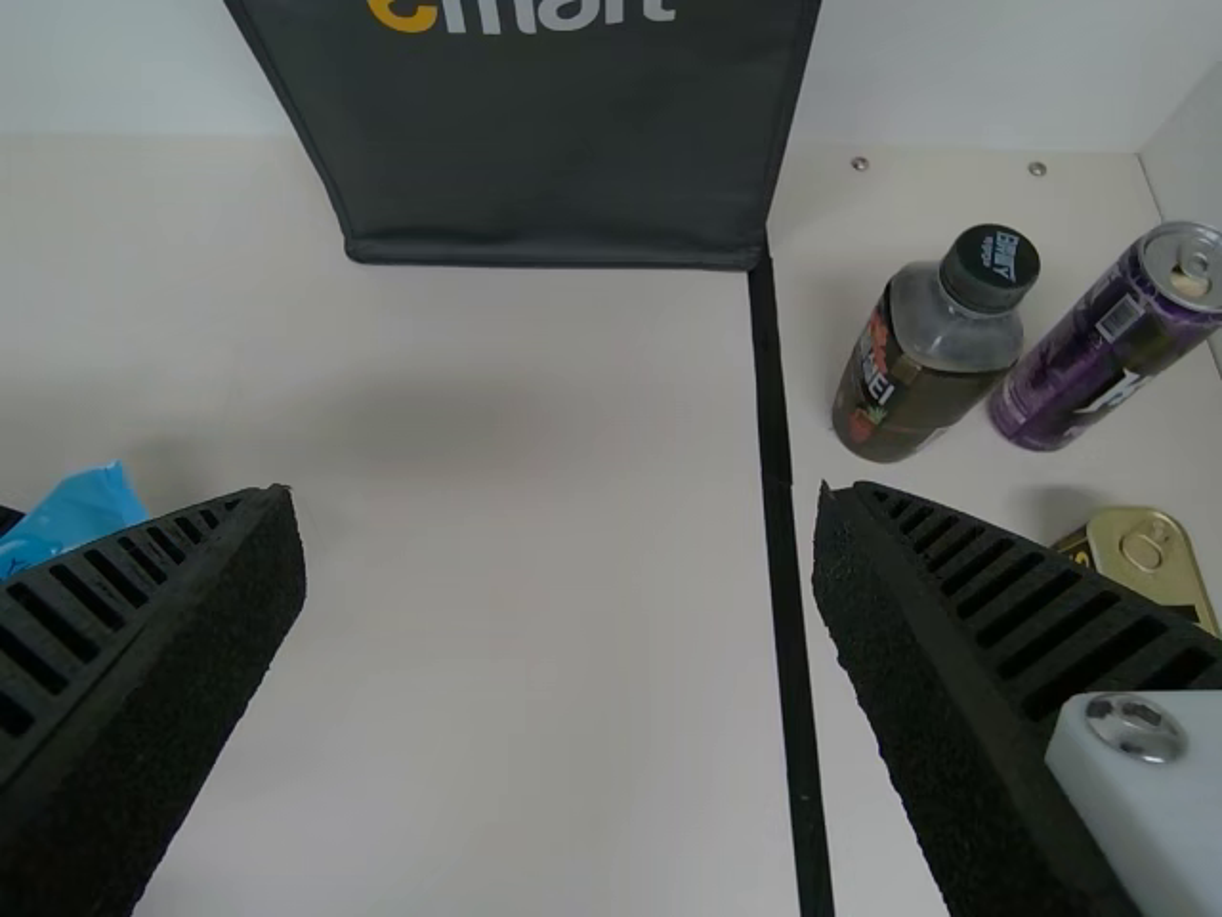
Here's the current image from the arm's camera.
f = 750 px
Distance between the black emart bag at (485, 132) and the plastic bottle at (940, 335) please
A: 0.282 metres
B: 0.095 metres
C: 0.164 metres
A
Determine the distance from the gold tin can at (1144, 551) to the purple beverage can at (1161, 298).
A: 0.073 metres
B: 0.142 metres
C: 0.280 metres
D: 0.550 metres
B
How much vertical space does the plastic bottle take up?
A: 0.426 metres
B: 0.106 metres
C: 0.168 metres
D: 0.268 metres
C
